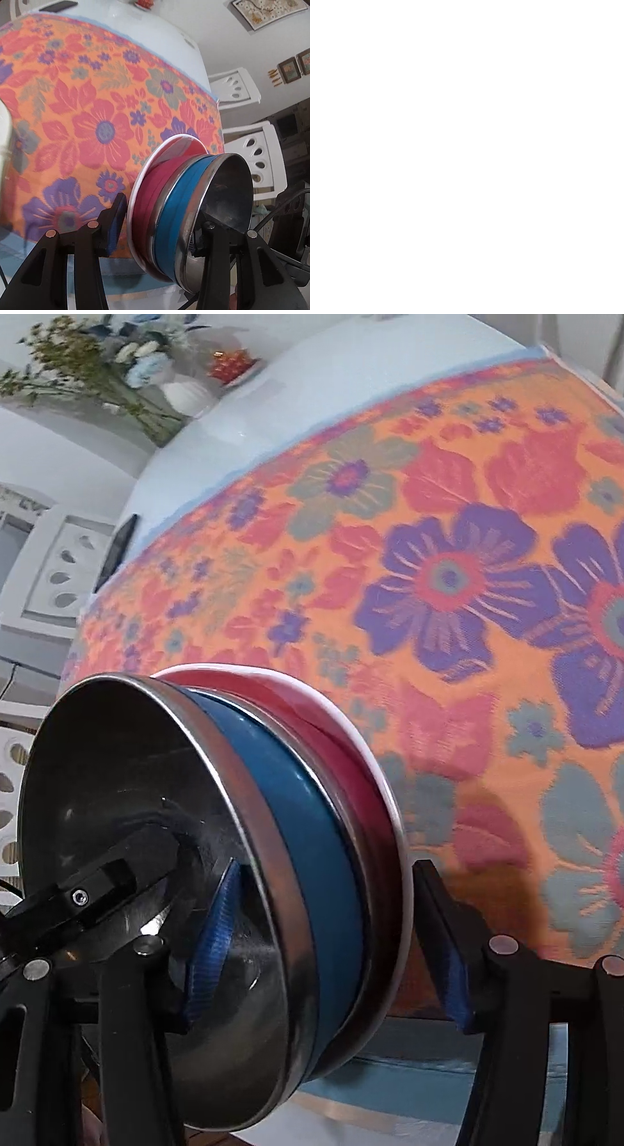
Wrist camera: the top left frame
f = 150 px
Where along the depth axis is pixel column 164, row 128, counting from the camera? Approx. 27.5 cm.
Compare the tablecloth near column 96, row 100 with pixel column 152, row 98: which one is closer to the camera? The tablecloth near column 96, row 100.
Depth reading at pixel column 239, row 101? Approx. 65.8 cm.
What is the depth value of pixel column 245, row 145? Approx. 59.8 cm.
